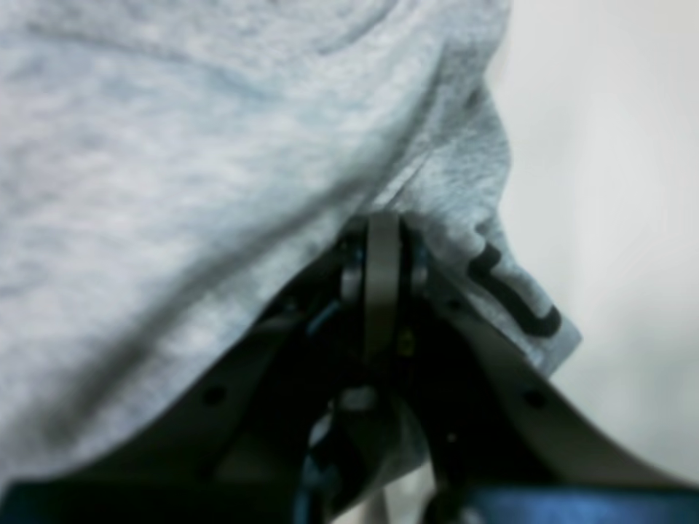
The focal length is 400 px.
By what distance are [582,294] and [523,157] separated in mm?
52

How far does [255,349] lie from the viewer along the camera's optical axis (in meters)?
0.075

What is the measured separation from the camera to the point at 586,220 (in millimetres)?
134

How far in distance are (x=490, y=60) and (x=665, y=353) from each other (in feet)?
0.402

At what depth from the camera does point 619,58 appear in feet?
0.457

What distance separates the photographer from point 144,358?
11.8cm

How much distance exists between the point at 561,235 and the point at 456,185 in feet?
0.144

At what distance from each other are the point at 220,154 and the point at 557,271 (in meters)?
0.116

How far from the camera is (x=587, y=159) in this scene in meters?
0.135

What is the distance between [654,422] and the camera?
0.132 metres

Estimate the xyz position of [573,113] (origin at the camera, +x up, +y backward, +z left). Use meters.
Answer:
(0.053, -0.136, -0.080)

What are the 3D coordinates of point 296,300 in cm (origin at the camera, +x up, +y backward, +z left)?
(-0.9, -8.9, 1.1)

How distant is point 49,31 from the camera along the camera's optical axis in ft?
0.395

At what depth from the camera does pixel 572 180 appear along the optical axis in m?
0.134

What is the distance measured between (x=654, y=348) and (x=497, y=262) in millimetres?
71

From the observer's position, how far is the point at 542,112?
0.134 m

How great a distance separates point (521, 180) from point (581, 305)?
0.049m

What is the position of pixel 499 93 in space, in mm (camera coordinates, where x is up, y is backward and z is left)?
(57, -131, -51)
